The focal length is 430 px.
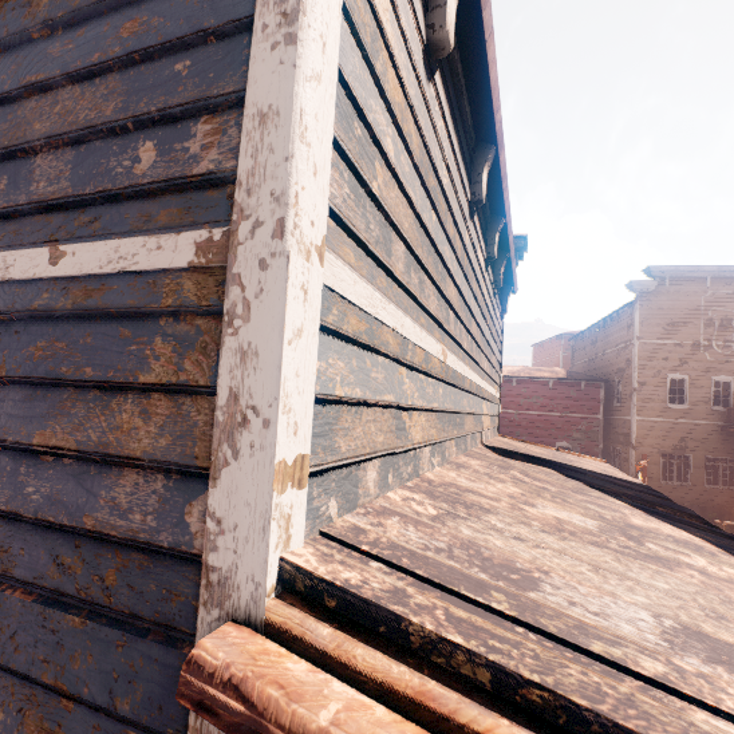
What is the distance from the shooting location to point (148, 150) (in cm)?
128

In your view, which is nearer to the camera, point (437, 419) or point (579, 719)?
point (579, 719)

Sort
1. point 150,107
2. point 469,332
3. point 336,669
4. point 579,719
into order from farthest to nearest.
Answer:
point 469,332 → point 150,107 → point 336,669 → point 579,719

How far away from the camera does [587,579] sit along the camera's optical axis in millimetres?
1470

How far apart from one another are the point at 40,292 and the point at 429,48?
2.23 m

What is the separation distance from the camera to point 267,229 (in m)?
1.07

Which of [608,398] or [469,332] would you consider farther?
[608,398]

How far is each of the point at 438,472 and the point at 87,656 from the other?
202cm

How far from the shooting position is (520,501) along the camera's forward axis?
2.54m

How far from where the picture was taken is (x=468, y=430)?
14.1 feet

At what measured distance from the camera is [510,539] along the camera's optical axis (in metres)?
1.70

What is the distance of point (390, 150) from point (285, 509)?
1.48 metres

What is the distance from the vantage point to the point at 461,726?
31.4 inches

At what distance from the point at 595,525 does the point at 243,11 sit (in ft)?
9.15

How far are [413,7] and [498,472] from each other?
299 cm

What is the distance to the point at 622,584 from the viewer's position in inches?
59.6

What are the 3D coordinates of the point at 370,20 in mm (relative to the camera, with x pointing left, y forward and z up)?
(-12, 1583, 1234)

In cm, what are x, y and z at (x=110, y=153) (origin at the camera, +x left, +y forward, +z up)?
(78, 134, 65)

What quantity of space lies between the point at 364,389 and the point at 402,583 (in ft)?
2.30

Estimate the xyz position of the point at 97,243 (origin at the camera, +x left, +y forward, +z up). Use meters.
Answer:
(0.81, 1.31, 0.37)

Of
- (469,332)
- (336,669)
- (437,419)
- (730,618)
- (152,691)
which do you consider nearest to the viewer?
(336,669)

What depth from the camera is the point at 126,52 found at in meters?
1.35
